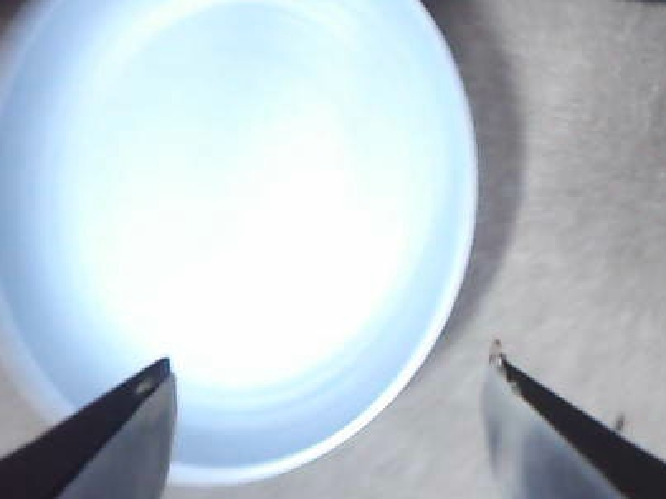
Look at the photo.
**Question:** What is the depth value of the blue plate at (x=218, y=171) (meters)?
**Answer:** about 0.28 meters

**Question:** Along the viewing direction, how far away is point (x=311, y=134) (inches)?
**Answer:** about 11 inches

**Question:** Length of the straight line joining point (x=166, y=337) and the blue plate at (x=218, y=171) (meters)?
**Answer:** about 0.07 meters

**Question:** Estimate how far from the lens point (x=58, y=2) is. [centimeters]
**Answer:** about 28 centimeters

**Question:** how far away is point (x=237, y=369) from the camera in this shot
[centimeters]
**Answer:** about 28 centimeters

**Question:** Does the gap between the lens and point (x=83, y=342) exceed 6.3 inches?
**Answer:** yep

